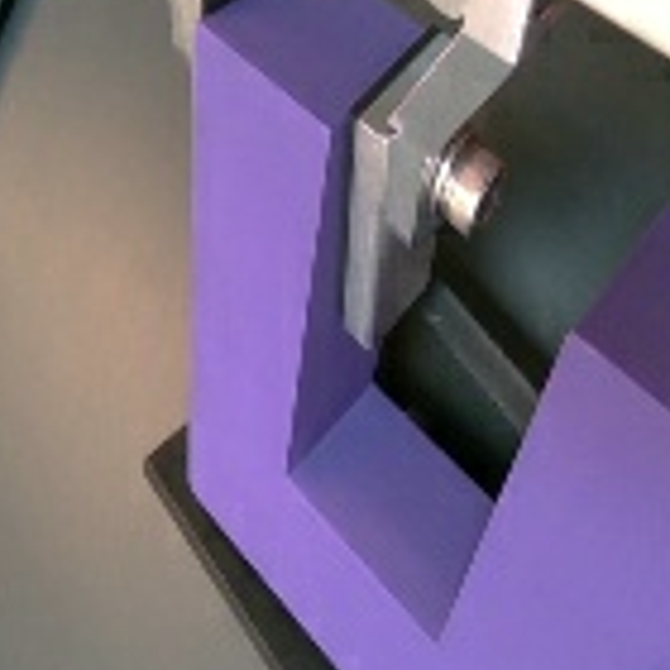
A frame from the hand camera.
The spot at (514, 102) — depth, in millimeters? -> 203
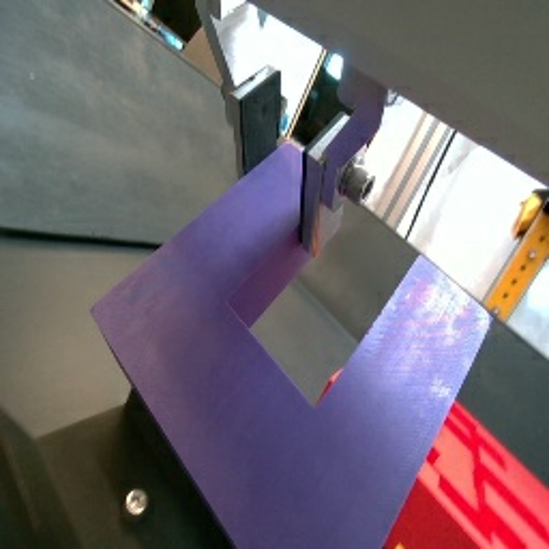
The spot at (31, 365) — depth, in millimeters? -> 191
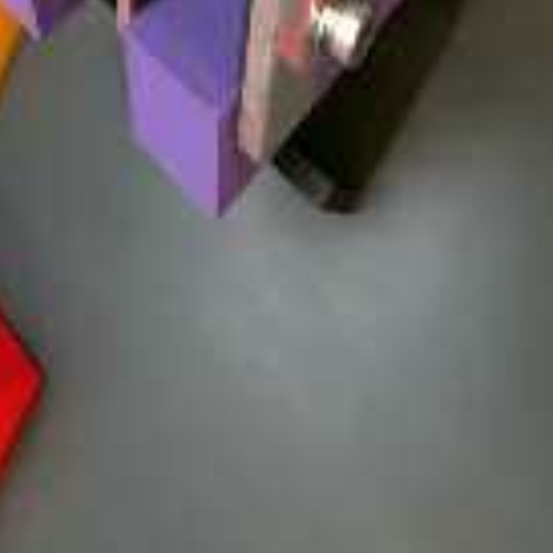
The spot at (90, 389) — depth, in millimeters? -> 262
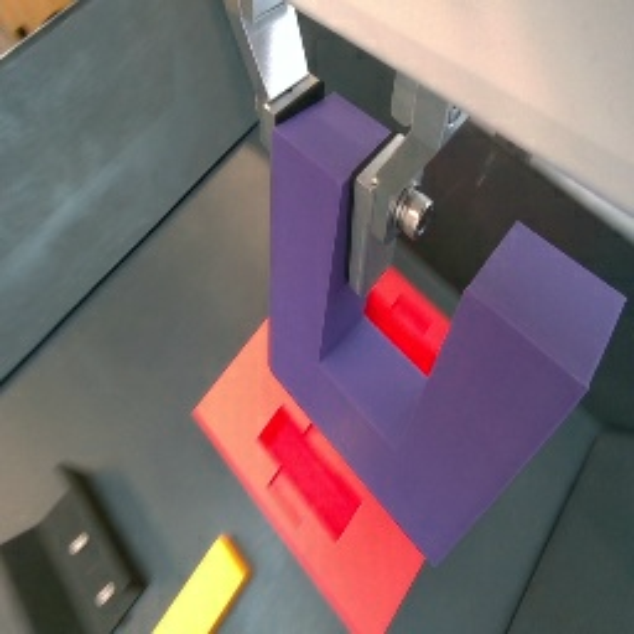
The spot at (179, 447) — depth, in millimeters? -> 432
